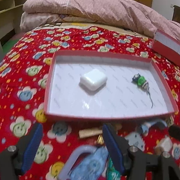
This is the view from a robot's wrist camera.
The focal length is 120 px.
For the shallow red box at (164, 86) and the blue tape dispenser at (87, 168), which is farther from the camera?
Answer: shallow red box
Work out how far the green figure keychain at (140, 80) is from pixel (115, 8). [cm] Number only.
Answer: 62.9
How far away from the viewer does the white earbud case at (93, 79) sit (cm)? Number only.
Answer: 24.1
